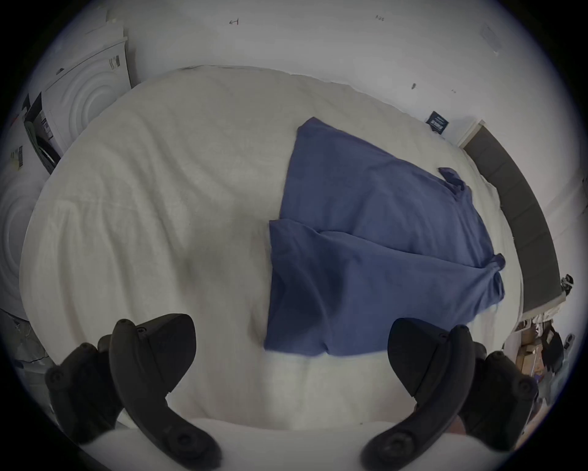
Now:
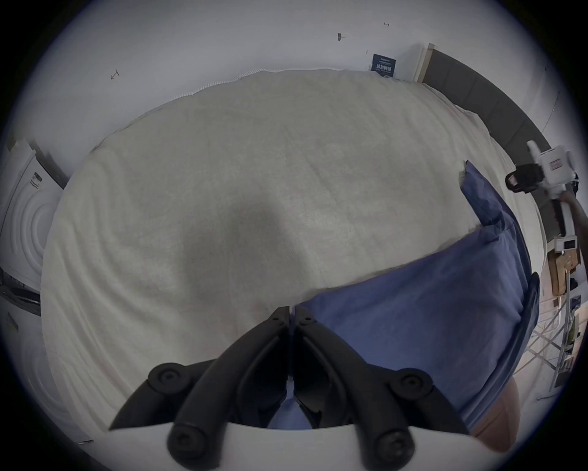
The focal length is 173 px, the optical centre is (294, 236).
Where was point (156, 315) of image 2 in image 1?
[260, 170]
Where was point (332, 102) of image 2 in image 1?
[393, 130]
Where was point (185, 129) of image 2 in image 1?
[293, 94]
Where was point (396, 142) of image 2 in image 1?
[425, 169]
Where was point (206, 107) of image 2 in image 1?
[307, 89]
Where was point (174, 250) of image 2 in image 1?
[288, 146]
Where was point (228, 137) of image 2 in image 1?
[328, 114]
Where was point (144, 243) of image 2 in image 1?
[259, 133]
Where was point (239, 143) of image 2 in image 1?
[336, 121]
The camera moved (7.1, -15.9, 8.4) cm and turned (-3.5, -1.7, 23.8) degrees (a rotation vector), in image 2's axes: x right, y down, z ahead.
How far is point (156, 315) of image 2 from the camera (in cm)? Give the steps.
Same point in image 1: (260, 170)
Lens distortion: too large to triangulate
Depth ≈ 13.3 cm
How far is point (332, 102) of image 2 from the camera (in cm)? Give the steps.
Same point in image 1: (393, 130)
Lens distortion: too large to triangulate
Depth ≈ 30.5 cm
